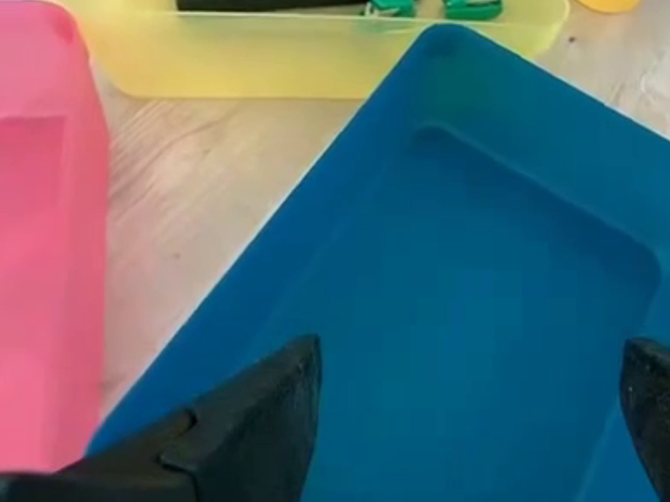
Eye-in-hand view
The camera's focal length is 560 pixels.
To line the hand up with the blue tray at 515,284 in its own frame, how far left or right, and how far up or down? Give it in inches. 1.6 right, 2.4 down
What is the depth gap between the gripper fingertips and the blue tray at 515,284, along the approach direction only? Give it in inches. 6.9
